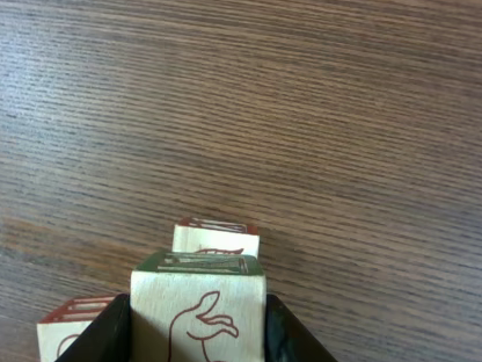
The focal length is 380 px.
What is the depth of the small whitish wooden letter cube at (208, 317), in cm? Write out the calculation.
Real size ~ 2.9 cm
Opposite edges: (132, 317), (263, 317)
Size in the image = 263 - 132 = 131 px
Distance = focal length * real size / size in the image = 380 * 2.9 / 131 = 8.4 cm
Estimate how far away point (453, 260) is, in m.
0.151
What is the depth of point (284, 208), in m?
0.158
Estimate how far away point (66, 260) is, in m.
0.168
